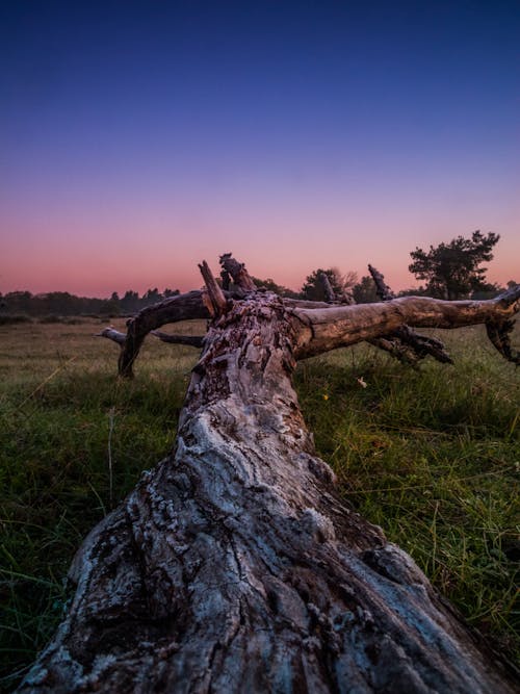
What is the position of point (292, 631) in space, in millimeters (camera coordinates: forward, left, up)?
(899, -74, -645)

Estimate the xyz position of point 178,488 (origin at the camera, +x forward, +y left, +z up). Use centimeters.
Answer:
(152, 31, -54)

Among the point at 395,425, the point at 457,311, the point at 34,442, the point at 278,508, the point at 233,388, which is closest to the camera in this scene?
the point at 278,508

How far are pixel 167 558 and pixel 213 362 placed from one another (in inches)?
61.8

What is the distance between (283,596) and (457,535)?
131cm

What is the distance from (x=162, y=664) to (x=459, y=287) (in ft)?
130

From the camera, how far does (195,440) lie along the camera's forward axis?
5.76 feet

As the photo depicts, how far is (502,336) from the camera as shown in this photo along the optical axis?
5156 mm

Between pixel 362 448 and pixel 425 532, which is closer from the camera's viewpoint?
pixel 425 532

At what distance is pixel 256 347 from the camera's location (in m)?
2.79

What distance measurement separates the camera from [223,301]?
10.6ft

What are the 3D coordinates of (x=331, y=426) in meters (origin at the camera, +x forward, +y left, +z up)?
(3.13, -0.56, -0.63)

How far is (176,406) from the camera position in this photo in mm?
3803

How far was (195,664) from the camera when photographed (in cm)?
81

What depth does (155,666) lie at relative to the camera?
0.82 meters

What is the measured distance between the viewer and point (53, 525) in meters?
1.97

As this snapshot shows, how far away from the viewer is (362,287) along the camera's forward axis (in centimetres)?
3491

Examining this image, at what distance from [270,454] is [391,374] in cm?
291

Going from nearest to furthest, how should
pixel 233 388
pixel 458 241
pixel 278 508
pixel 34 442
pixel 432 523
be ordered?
pixel 278 508, pixel 432 523, pixel 233 388, pixel 34 442, pixel 458 241

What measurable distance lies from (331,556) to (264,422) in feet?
3.08

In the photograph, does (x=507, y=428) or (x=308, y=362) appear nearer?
(x=507, y=428)

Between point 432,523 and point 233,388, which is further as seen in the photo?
point 233,388

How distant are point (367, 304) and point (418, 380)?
3.06 ft
